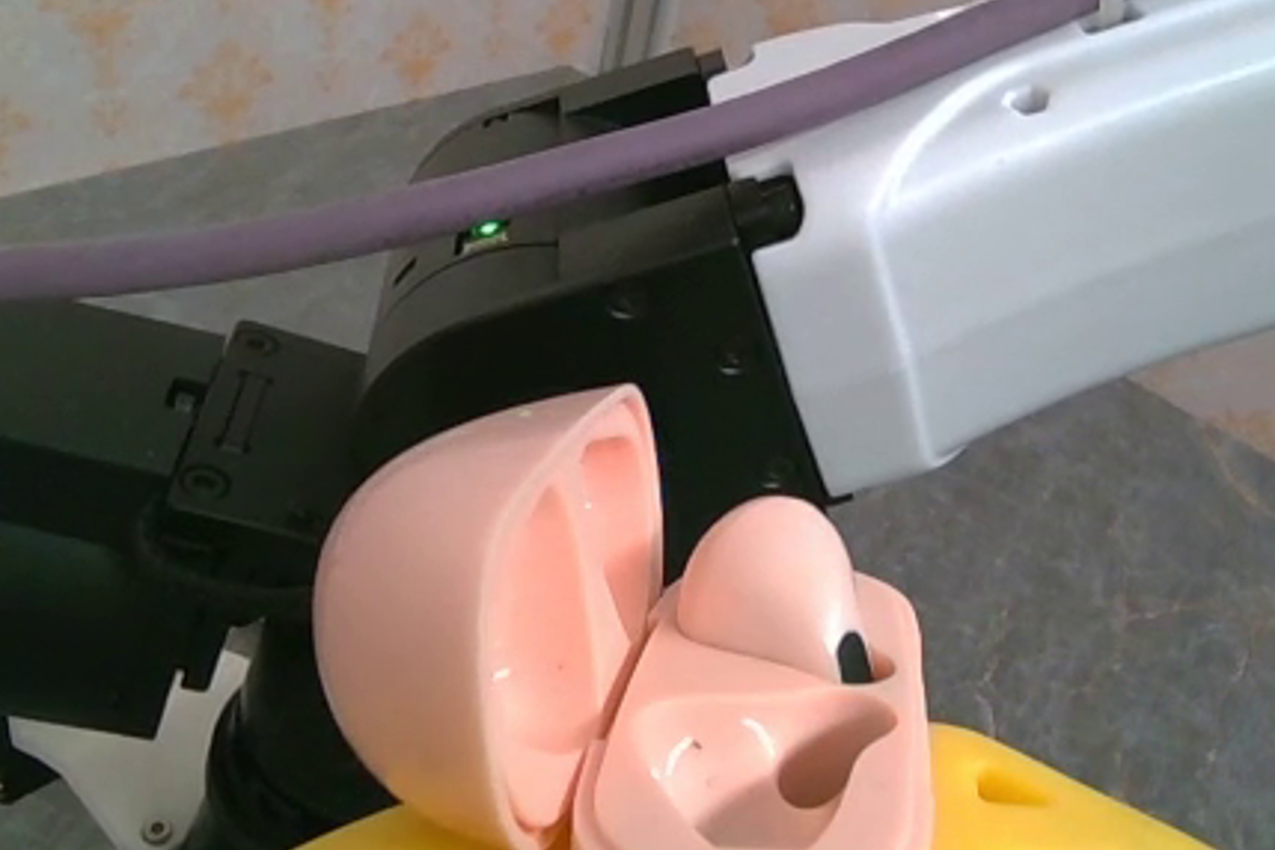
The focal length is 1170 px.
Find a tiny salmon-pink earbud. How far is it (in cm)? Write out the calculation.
Location: (768, 592)
Opposite edges: (694, 555), (854, 601)
Size in pixels = sqrt((854 - 694)**2 + (601 - 555)**2) = 166 px
Real size ~ 1.2 cm
Depth = focal length * real size / size in pixels = 1170 * 1.2 / 166 = 8.5 cm
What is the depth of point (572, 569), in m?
0.076
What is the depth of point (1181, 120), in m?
0.155
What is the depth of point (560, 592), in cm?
7.3
